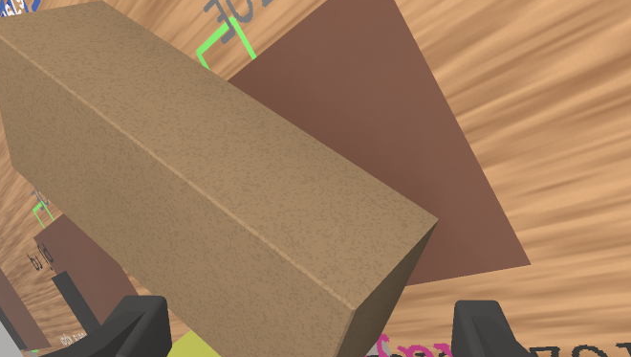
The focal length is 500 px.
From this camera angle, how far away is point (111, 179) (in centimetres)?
20.1

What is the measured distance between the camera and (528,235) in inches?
6.28

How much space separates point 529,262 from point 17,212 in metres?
0.46

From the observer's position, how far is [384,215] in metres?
0.17

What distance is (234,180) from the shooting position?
0.17 m

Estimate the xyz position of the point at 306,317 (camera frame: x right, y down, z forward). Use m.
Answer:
(-0.003, 0.043, 0.158)

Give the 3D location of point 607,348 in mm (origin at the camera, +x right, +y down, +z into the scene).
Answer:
(95, 56, 158)

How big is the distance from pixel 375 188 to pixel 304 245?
0.04 meters

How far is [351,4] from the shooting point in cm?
16.5

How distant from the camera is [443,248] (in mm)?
184

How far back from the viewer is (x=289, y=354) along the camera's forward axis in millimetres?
174

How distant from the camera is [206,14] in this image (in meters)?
0.21

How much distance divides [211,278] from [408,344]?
9.2 centimetres
